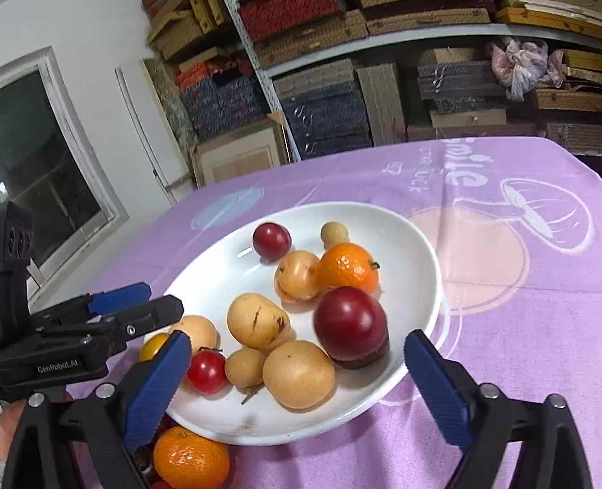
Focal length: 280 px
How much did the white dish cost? I can't tell what the dish cost just from looking at it.
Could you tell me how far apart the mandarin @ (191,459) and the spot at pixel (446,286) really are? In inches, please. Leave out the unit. 8.7
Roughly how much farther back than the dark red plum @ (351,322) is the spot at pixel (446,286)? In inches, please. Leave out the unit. 2.7
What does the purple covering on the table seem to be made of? Fabric, or something like it
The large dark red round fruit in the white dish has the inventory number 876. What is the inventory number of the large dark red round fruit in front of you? 876
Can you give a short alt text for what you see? A robot gripper reaches toward a white dish of mixed fruit and vegetables on a table with a purple cloth.
